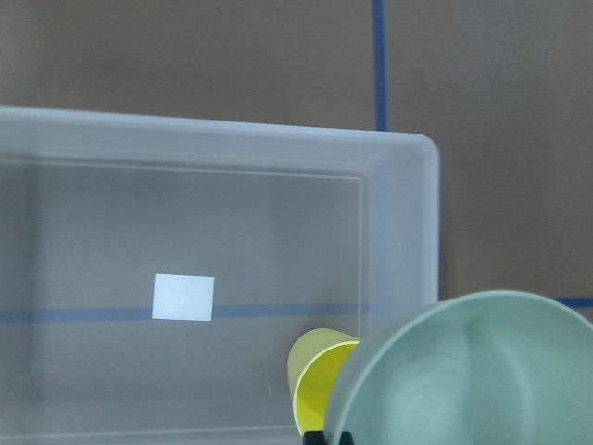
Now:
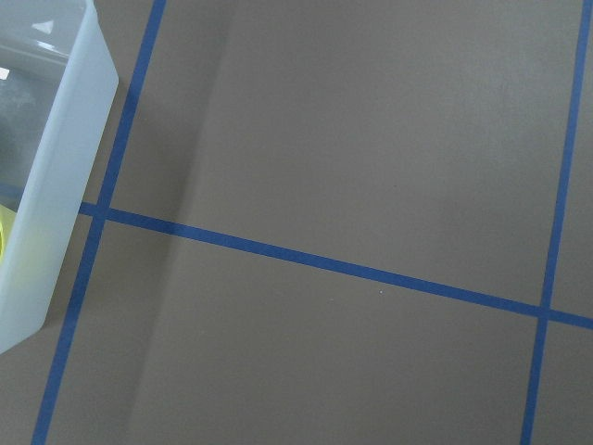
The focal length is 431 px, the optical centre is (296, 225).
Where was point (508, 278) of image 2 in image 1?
out of view
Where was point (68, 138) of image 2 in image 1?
[411, 271]
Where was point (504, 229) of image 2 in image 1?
out of view
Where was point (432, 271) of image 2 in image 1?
out of view
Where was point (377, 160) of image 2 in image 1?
out of view
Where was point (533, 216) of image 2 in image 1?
out of view
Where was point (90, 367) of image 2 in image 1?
out of view
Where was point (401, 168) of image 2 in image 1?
out of view
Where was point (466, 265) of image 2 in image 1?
out of view
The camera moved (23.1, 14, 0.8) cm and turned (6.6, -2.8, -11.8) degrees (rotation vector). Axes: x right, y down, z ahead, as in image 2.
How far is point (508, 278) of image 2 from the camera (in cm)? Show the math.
In image 1: out of view, so can't triangulate
Depth by eye: about 39.2 cm
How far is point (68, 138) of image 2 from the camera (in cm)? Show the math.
In image 1: (411, 271)
Lens distortion: small
With the camera's turn undone = (411, 271) rotated by (-6.6, 2.8, 11.8) degrees = (419, 349)
Shift in x = 419 - 68 = 351 px
Pixels from centre = 419 - 296 = 123 px
Depth = (focal length * move right - pixels from centre * move ahead) / shift = (431 * 23.1 - 123 * 0.8) / 351 = (9956.1 - 98.4) / 351 = 9857.7 / 351 = 28.1 cm
